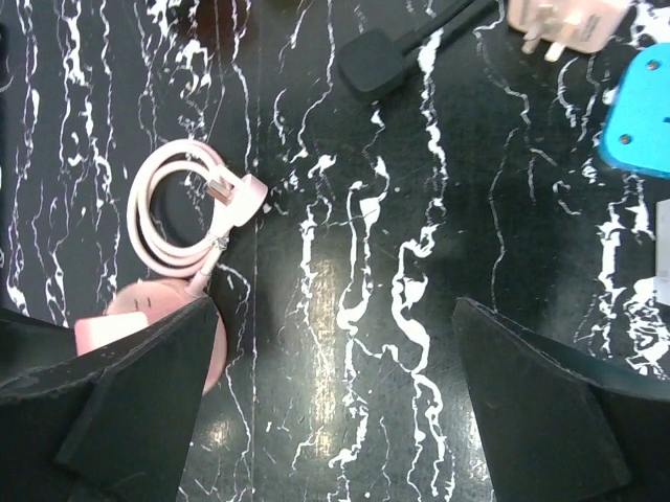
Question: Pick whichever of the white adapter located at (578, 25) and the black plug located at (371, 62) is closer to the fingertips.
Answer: Given the white adapter located at (578, 25) and the black plug located at (371, 62), the closer one to the gripper is the black plug.

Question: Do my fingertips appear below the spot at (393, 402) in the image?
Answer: No.

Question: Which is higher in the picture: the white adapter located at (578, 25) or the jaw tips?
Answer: The white adapter located at (578, 25) is higher in the picture.

